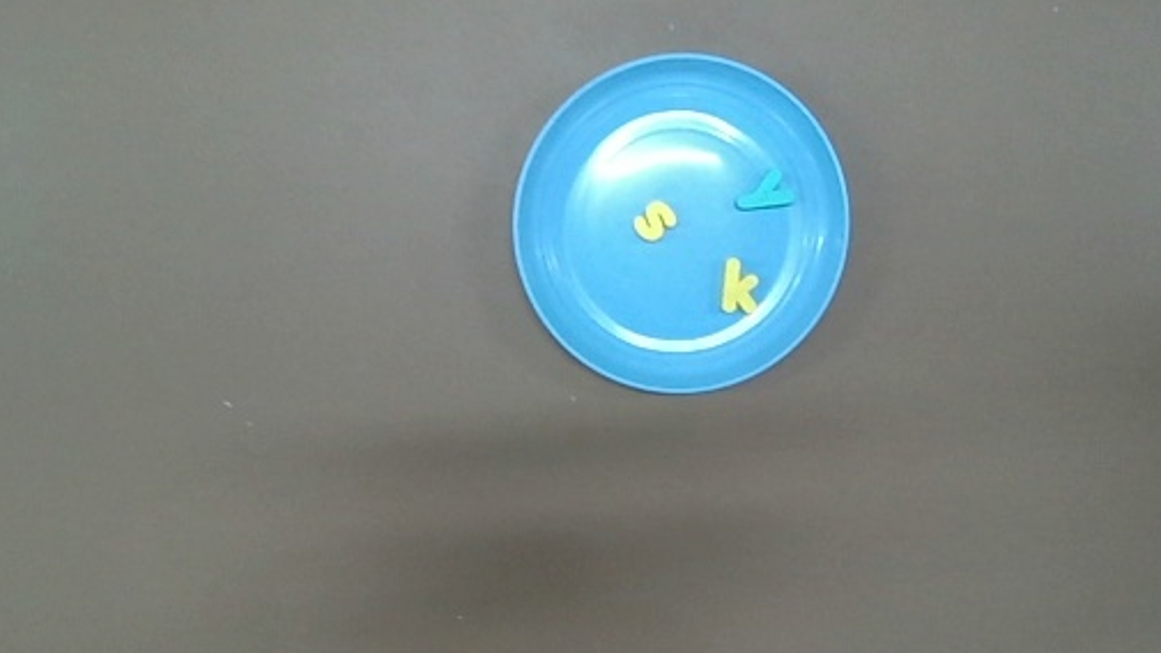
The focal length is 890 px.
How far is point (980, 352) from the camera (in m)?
0.558
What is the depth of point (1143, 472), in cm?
57.0
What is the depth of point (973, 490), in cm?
57.0
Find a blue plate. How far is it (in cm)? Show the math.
Pixel: (683, 203)
Endpoints: (680, 54), (680, 392)
Span in pixels = 392 − 54 = 338 px
True span ≈ 19.7 cm
Distance = focal length × true span ÷ span in pixels = 890 × 19.7 ÷ 338 = 51.9 cm
